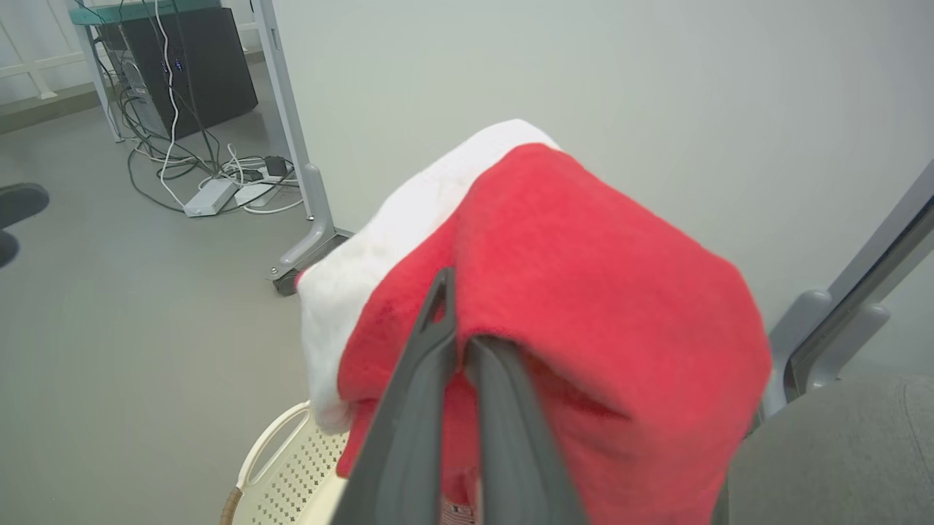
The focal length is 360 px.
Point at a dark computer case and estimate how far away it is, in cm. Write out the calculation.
Location: (209, 68)
Endpoints: (123, 86), (242, 51)
Span in pixels = sqrt((242 - 123)^2 + (86 - 51)^2) = 124 px
Physical span ≈ 54.0 cm
Depth = focal length * physical span / span in pixels = 360 * 54.0 / 124 = 156.8 cm
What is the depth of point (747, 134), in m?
0.433
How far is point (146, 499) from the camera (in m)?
0.484
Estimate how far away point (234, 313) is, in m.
0.756
